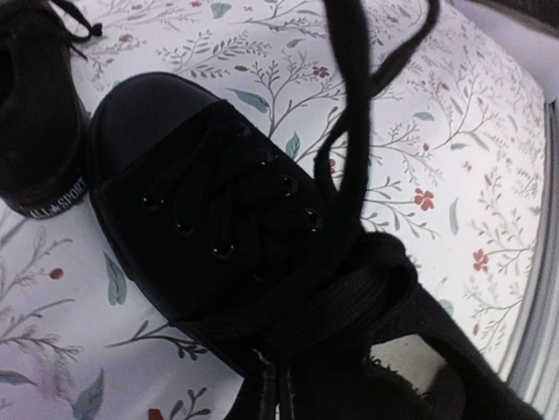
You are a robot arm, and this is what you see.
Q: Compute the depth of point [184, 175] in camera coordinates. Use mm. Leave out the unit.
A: 105
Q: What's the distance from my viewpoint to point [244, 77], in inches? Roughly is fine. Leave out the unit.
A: 8
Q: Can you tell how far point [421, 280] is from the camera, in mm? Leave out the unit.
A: 158
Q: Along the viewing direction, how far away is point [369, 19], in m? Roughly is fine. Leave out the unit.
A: 0.28
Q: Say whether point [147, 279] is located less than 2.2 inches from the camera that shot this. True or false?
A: False
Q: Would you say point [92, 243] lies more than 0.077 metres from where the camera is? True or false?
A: True
